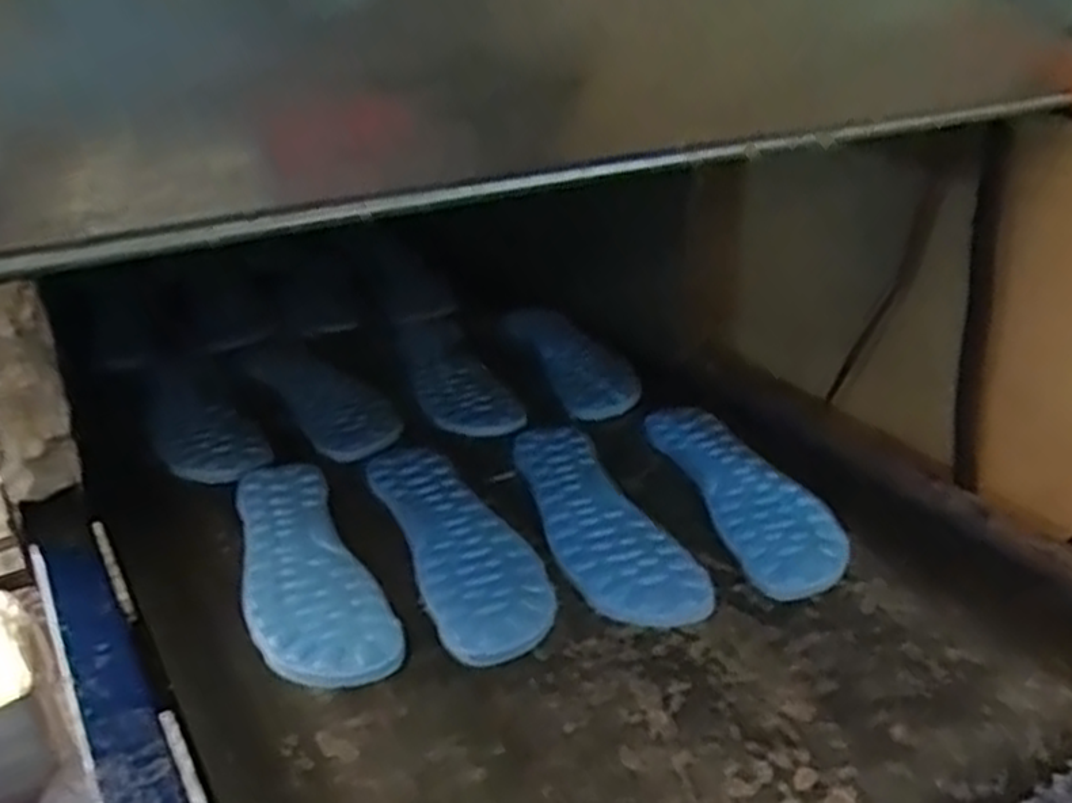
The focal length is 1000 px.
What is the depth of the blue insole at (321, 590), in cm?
68.3
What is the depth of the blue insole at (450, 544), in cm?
71.0
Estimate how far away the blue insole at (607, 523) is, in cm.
73.0
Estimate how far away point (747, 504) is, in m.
0.752
